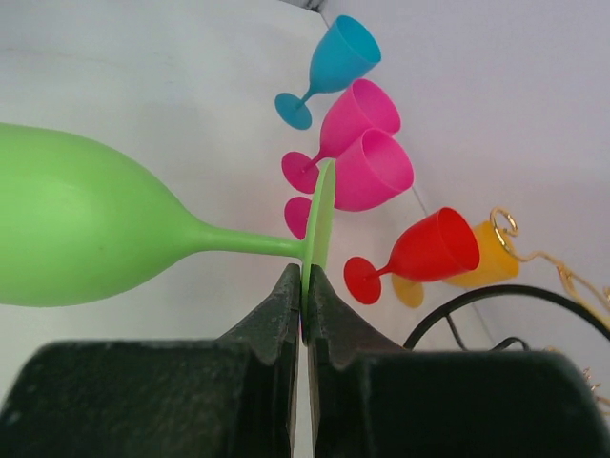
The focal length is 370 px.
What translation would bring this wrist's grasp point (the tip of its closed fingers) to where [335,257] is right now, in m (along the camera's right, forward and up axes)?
(0.043, 0.397, -0.025)

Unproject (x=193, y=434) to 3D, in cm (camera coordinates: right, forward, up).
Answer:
(-0.9, 3.0, -1.7)

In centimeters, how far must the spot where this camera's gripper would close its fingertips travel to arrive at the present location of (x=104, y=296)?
8.4

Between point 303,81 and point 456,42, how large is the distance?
0.946 ft

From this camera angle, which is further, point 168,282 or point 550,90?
point 550,90

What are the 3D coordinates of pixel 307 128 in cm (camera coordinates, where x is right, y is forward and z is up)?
(-0.1, 63.4, 17.1)

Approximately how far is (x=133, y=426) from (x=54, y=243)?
0.421 ft

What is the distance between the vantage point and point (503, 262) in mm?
513

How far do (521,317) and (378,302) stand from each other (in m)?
0.314

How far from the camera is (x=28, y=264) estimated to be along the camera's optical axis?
133 millimetres

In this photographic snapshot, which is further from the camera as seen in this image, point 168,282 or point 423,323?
point 423,323

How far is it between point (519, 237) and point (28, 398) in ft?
2.437

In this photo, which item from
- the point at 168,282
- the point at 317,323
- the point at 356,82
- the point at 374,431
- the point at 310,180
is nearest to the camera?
the point at 374,431

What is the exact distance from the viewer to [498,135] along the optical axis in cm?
65.3

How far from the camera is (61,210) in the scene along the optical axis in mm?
133

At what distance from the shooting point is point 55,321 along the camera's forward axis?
1.030ft

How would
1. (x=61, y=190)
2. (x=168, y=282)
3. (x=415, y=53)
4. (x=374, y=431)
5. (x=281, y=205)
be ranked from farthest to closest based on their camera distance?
(x=415, y=53) > (x=281, y=205) > (x=168, y=282) > (x=61, y=190) > (x=374, y=431)

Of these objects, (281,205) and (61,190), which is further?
(281,205)

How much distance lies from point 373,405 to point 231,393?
1.2cm

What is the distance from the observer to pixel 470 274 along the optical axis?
19.47 inches

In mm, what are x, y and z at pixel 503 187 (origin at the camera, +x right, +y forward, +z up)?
(350, 662, 74)

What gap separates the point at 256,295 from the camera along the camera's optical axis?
0.440 m

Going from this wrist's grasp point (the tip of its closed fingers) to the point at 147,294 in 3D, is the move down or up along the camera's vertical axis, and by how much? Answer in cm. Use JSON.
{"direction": "down", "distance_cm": 4.8}

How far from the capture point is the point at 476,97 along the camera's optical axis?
0.669 meters

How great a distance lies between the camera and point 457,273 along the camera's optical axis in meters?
0.434

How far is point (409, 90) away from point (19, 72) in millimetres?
644

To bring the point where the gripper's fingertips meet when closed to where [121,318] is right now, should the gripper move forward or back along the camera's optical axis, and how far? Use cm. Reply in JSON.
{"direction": "forward", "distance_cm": 19.5}
